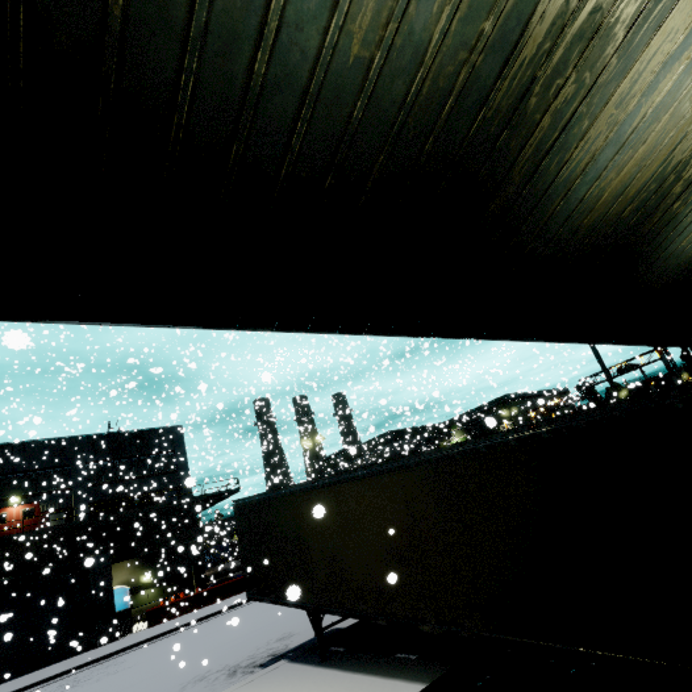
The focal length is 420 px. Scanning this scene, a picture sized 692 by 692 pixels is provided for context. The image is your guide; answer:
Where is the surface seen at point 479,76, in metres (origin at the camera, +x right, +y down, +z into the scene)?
(1.30, -2.59, 4.22)

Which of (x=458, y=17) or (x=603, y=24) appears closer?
(x=458, y=17)

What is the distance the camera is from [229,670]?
39.4 feet

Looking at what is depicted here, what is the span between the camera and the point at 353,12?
3.34 m

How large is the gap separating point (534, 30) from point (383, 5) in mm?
1745

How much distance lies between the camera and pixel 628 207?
23.6ft

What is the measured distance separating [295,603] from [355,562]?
296 cm

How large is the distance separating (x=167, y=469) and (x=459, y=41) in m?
40.0

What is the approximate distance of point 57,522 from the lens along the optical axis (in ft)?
102

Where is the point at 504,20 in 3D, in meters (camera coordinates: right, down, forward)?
(1.44, -2.93, 3.96)

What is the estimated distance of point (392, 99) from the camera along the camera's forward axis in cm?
394

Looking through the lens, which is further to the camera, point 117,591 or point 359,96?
point 117,591

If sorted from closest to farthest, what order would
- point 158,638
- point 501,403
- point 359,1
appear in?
point 359,1 < point 158,638 < point 501,403

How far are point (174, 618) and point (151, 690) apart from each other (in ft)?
51.0

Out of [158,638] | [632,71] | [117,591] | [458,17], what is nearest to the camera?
[458,17]

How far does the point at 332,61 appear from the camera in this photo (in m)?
3.49

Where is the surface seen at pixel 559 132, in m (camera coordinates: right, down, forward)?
(2.60, -2.58, 5.24)

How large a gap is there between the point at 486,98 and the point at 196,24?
113 inches

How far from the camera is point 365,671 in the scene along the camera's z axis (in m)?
8.10

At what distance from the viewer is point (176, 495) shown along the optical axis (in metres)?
33.6

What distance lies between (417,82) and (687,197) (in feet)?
23.1

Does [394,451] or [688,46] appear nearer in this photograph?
[688,46]

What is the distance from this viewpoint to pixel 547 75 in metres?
4.60
